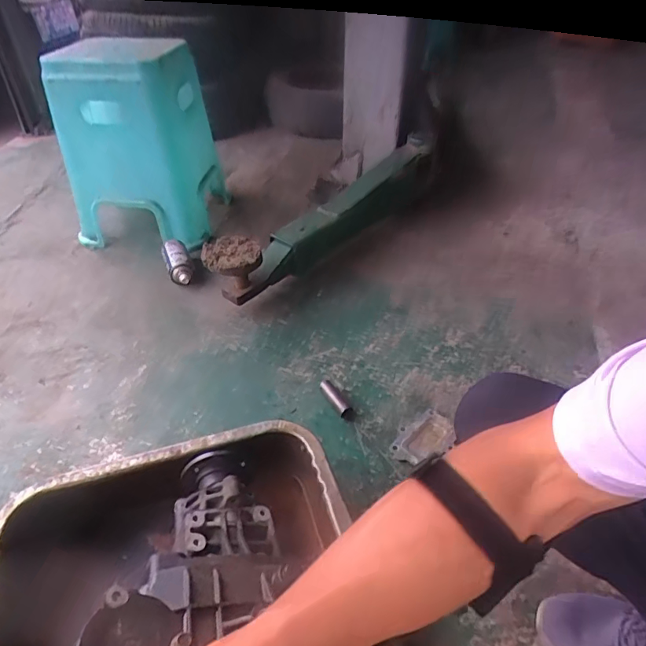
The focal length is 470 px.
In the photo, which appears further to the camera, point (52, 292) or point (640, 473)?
point (52, 292)

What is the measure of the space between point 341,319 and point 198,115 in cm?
65.9

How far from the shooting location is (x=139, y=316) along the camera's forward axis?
3.475 ft

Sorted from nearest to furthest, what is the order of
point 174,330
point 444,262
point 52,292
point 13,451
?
1. point 13,451
2. point 174,330
3. point 52,292
4. point 444,262

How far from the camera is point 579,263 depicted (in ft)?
4.139

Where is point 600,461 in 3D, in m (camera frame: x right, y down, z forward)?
(0.141, 0.071, 0.240)

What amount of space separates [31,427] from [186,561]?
0.499 meters

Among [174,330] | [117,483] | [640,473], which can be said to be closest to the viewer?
[640,473]

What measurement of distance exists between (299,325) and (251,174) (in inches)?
25.25

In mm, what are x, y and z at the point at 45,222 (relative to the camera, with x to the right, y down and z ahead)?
(-782, -284, 1331)

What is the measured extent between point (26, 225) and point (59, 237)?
108mm

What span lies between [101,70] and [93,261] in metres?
0.452

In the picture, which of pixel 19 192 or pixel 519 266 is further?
pixel 19 192

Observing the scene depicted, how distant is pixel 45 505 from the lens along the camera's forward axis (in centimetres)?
61.5

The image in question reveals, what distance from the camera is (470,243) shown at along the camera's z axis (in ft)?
4.475

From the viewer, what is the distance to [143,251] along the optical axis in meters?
1.200

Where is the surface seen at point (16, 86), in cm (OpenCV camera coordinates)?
(-109.5, -84.4, 169.0)

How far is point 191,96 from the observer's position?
117.8cm

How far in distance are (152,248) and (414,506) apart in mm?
1075

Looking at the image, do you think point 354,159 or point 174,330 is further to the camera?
point 354,159

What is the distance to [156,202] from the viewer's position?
1171 mm

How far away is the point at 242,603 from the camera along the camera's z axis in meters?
0.465

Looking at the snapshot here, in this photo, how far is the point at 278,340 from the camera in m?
1.012
